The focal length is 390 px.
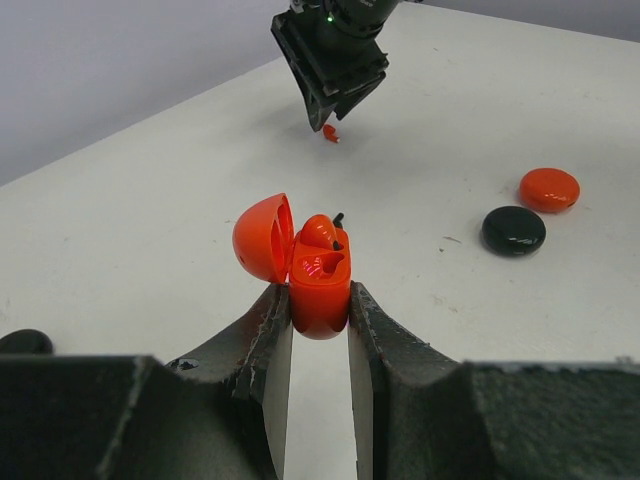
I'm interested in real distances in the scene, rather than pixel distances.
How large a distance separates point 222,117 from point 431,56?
0.334 metres

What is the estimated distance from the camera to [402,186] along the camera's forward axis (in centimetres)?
40.2

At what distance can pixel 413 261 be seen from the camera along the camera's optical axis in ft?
1.096

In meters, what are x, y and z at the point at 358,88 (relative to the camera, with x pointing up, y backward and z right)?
(0.158, -0.397, 0.039)

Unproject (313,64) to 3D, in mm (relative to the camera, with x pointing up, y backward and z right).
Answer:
(173, -377, -7)

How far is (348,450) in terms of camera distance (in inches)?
9.45

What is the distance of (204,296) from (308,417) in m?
0.140

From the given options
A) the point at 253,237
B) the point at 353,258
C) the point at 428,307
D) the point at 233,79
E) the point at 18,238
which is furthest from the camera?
the point at 233,79

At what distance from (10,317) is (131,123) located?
1.149ft

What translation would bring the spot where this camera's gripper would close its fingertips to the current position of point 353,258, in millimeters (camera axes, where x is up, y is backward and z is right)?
(5, -195, 29)

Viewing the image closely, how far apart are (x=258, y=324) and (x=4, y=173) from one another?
0.594 meters

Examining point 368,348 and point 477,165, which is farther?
point 477,165

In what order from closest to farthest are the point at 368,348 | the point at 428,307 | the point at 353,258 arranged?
the point at 368,348 < the point at 428,307 < the point at 353,258

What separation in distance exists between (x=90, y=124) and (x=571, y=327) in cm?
62.3

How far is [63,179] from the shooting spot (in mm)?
492

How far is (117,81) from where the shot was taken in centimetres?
55.0

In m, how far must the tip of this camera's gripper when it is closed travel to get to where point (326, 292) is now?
0.029

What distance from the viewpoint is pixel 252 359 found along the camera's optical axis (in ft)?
0.254

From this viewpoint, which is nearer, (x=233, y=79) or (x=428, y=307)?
(x=428, y=307)

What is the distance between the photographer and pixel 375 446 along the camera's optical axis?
67 mm

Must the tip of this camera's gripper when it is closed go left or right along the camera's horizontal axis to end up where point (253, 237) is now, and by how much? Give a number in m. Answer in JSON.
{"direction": "left", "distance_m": 0.021}

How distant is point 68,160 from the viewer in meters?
0.522

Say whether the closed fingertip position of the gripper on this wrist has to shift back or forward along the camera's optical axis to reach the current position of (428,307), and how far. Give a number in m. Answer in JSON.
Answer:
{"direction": "forward", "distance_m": 0.152}

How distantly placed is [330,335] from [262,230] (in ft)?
0.137

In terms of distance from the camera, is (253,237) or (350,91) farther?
(350,91)

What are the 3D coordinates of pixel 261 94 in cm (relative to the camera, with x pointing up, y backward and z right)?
(22.3, -58.4, -8.8)

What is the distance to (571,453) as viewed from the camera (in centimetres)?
2.9
